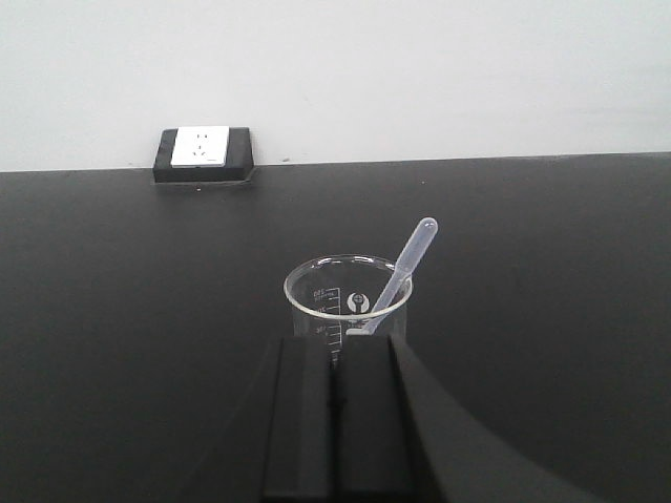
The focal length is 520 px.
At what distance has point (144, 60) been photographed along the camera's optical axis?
2.661ft

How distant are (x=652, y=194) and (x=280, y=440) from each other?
74.6 centimetres

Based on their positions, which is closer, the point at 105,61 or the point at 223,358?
the point at 223,358

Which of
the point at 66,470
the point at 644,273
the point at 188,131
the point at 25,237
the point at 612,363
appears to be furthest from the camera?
the point at 188,131

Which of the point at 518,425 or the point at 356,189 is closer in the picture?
the point at 518,425

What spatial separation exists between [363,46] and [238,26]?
19.5cm

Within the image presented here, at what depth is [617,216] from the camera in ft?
2.037

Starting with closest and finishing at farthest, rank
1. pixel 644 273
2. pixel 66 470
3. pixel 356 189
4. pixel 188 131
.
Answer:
pixel 66 470 < pixel 644 273 < pixel 356 189 < pixel 188 131

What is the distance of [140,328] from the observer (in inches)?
17.28

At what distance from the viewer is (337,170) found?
829 millimetres

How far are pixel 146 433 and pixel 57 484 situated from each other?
0.054 metres

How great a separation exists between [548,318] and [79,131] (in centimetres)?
78.2

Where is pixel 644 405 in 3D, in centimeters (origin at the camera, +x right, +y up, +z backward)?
(20.0, -10.0, -34.1)

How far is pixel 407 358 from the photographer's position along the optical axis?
0.344 ft

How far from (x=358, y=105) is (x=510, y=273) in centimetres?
44.1

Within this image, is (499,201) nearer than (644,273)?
No

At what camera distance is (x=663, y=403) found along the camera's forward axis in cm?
34.2

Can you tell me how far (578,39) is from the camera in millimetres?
789

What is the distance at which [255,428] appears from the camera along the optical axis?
85 millimetres

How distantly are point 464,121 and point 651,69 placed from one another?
292mm

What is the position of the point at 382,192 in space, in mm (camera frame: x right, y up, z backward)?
(67, 83, -729)

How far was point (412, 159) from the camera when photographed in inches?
34.33

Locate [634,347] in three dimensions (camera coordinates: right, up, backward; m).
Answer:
(0.226, -0.072, -0.397)
